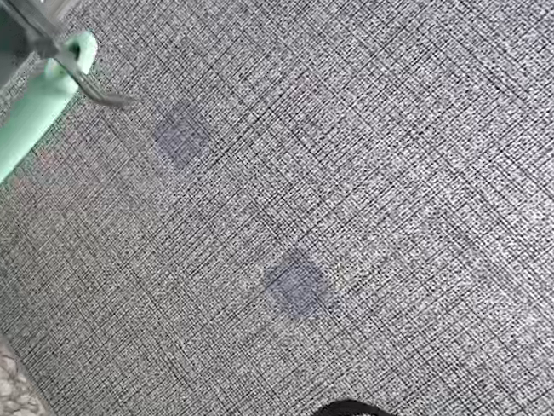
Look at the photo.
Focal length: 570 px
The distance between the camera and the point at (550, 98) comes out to 70.0 centimeters.
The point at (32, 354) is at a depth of 75.1 centimeters.
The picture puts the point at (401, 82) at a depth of 71.4 centimeters.
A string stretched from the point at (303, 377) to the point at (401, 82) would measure 33.7 centimeters.
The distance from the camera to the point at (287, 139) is 72.5 centimeters.
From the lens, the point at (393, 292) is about 70.8 centimeters away.
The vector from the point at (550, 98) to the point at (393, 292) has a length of 24.4 centimeters.
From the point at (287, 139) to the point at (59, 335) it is 39.1 centimeters.
